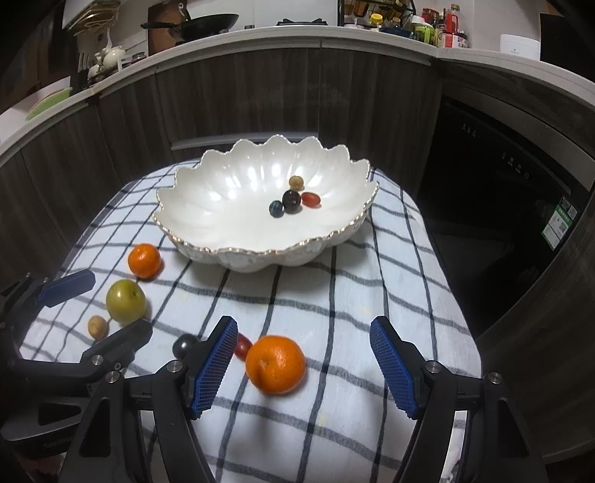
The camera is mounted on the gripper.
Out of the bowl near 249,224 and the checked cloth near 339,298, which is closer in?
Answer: The checked cloth.
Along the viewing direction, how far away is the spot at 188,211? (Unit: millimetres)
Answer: 309 millimetres.
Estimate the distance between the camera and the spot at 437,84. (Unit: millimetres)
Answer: 544 millimetres.
